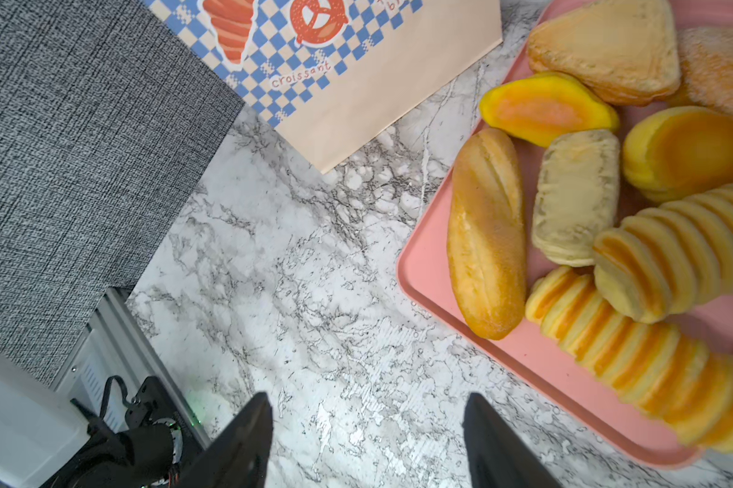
Q1. Would the centre of the photo get closer to the pink tray at pixel (537, 367) if the pink tray at pixel (537, 367) were nudged slightly rightward?
A1. No

Q2. Turn this picture through a half turn: is the pink tray at pixel (537, 367) then on the right or left of it?
A2. Left

